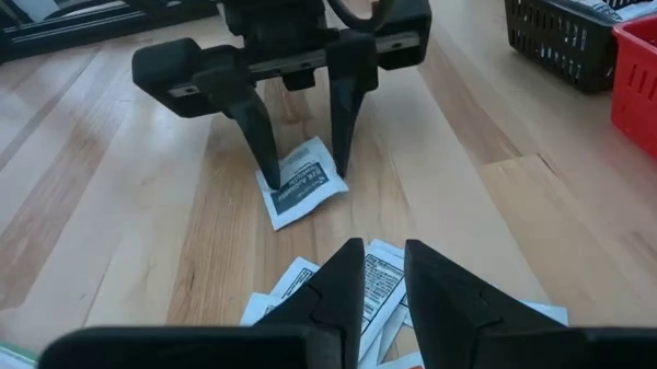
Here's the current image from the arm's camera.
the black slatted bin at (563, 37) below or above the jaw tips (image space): above
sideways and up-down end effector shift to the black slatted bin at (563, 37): 12.9 cm right, 6.8 cm up
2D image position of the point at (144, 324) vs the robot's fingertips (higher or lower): lower
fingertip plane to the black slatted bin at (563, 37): 15.5 cm
